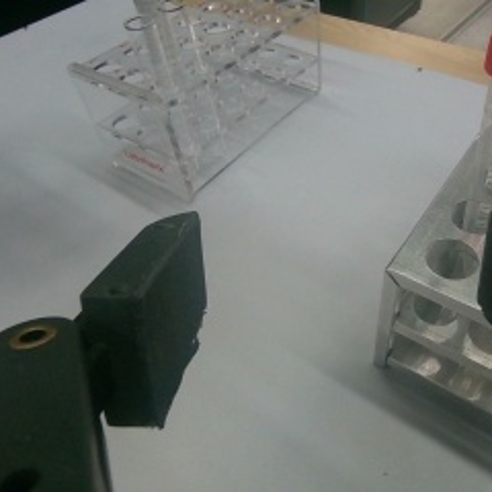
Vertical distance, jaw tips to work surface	10.8 cm
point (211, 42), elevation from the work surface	6.9 cm
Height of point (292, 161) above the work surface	0.0 cm
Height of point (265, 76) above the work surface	3.2 cm
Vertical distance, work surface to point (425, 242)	7.4 cm
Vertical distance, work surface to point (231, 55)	6.9 cm
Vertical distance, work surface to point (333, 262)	0.0 cm
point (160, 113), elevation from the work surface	6.5 cm
